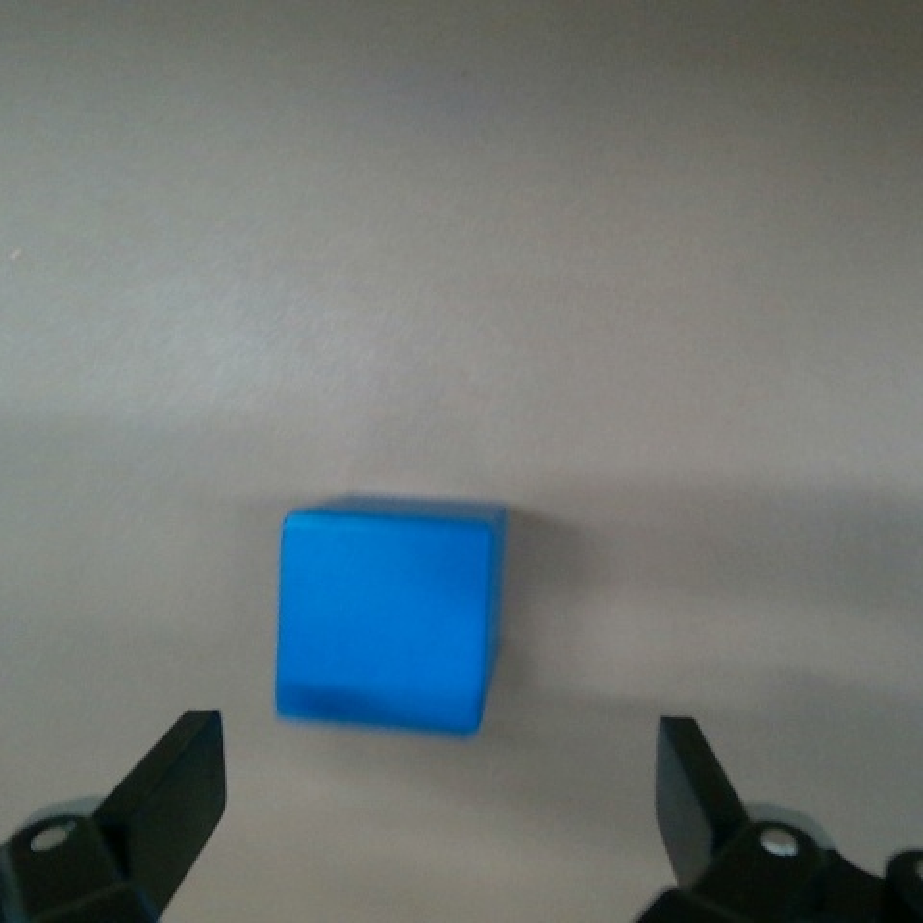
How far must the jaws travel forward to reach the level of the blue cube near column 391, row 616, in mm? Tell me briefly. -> 11 mm in the pointing direction.
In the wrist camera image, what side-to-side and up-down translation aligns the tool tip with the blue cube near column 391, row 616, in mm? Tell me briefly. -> Translate 13 mm left and 24 mm up.
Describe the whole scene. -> A single blue cube sits on a plain greyish surface, with soft shadows falling to its right. Two black gripper fingers come into view at the bottom left and bottom right corners. The rest of the surface is almost bare.
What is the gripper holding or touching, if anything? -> The gripper isn't holding or touching anything.
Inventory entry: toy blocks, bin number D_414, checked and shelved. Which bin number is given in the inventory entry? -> The bin number given is D_414.
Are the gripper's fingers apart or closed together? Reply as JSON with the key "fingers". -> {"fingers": "apart"}
